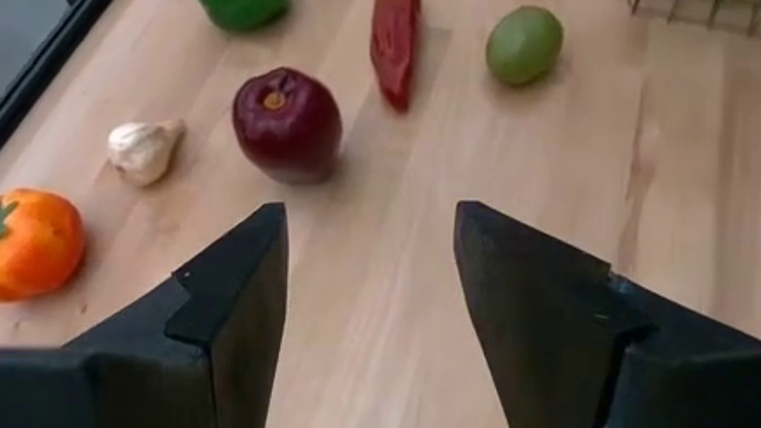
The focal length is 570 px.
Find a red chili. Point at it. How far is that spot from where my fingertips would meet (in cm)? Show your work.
Where the fingertips would meet: at (368, 236), depth ≈ 11.0 cm
Red chili: at (394, 33), depth ≈ 43.1 cm
Forward = object depth - fingertip depth = 43.1 - 11.0 = 32.1 cm
Right of the fingertips ≈ 5.0 cm
Down from the fingertips ≈ -9.8 cm
Total distance = √(forward² + right² + down²) = √(32.1² + 5.0² + (-9.8)²) = 33.9 cm
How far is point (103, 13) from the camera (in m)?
0.574
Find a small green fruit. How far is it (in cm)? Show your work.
Location: (526, 37)
Edge pixels: (494, 76), (554, 16)
Size in pixels = √((554 - 494)² + (76 - 16)²) = 85 px
Real size ≈ 5.9 cm
Distance = focal length · real size / size in pixels = 570 · 5.9 / 85 = 39.6 cm
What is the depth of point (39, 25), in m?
2.008
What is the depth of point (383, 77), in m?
0.424
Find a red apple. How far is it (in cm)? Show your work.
Location: (286, 108)
Edge pixels: (287, 68), (287, 181)
Size in pixels = 181 - 68 = 113 px
Real size ≈ 7.5 cm
Distance = focal length · real size / size in pixels = 570 · 7.5 / 113 = 37.8 cm
